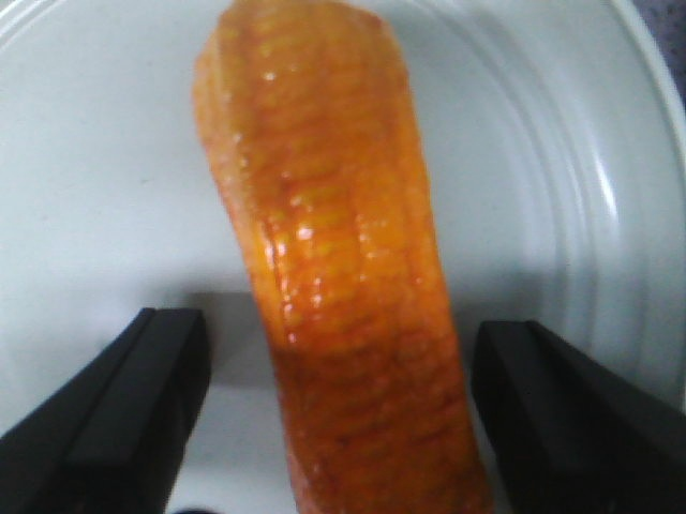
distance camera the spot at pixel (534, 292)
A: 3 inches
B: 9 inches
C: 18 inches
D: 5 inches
D

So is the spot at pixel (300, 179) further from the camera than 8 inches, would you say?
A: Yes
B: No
B

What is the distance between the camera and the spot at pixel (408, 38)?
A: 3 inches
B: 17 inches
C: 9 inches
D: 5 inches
D

